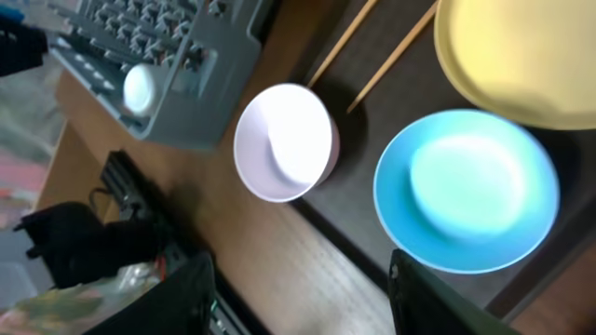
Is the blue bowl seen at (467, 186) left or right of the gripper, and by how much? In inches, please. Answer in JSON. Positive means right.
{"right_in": 5.7}
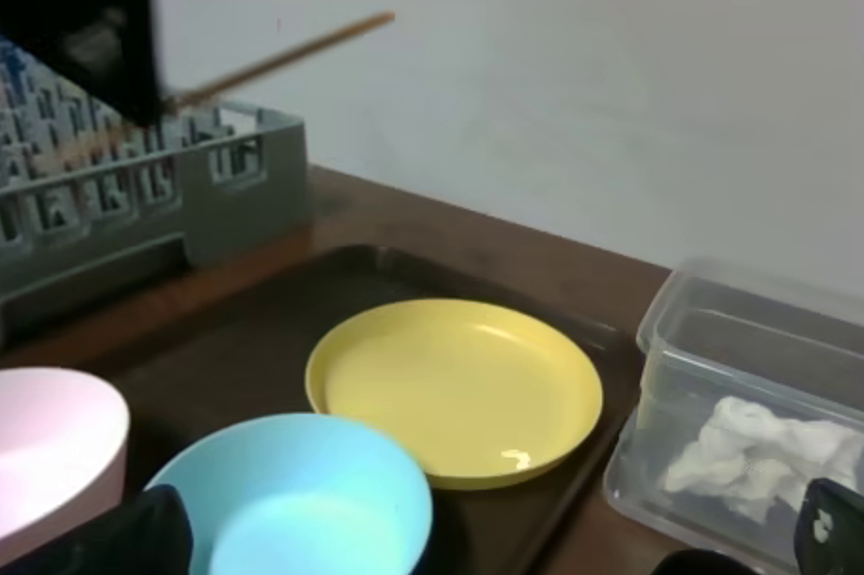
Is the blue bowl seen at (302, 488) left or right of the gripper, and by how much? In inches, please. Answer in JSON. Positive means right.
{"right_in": -3.5}
